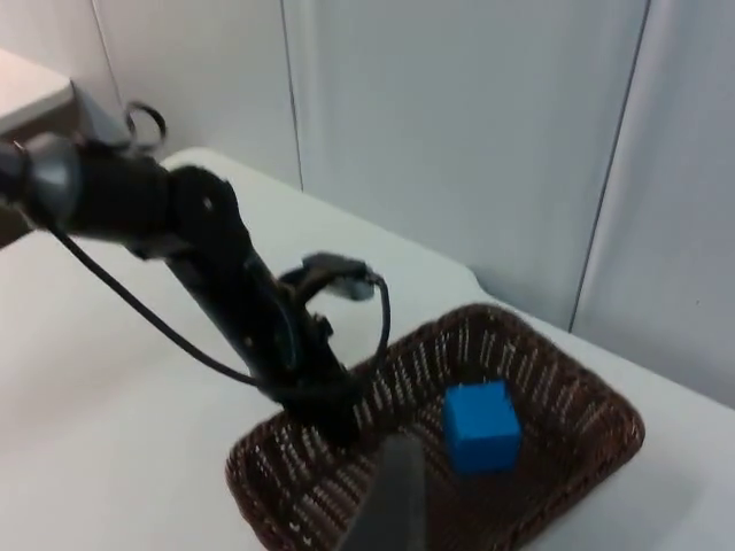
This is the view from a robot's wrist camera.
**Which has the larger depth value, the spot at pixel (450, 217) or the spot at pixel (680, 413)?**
spot at pixel (450, 217)

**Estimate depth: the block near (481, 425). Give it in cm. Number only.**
57.9

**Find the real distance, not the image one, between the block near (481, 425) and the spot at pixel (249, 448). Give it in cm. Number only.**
18.9

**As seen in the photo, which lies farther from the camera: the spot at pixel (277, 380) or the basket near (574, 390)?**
basket near (574, 390)

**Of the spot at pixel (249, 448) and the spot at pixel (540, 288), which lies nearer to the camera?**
spot at pixel (249, 448)

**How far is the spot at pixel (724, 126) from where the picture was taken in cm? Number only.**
55.2

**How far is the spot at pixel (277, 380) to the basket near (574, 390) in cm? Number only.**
26.7

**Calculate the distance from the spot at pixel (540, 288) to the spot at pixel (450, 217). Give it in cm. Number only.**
12.8

